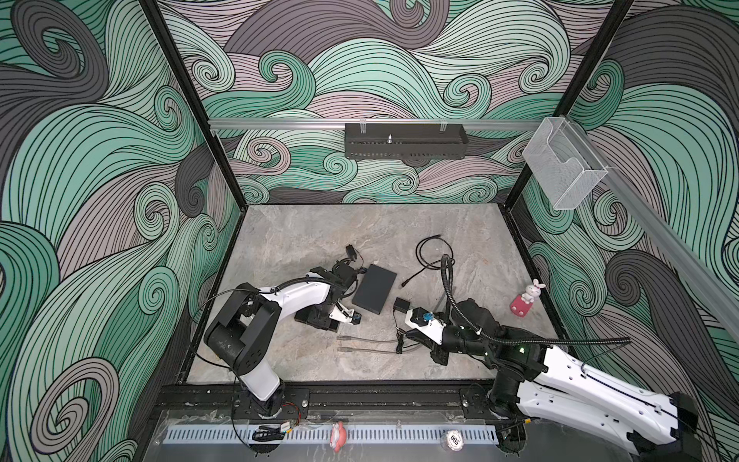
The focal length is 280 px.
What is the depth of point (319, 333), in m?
0.876
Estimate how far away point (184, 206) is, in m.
0.886
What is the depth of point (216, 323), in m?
0.477
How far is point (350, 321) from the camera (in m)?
0.810
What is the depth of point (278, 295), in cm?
52.0
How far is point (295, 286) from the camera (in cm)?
57.2
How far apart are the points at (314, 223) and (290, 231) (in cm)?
10.3
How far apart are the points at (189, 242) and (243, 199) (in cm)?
37.8
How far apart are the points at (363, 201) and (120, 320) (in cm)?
90.8
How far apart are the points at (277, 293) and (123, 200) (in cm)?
46.9
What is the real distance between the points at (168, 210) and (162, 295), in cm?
24.3
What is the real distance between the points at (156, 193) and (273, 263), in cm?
43.1
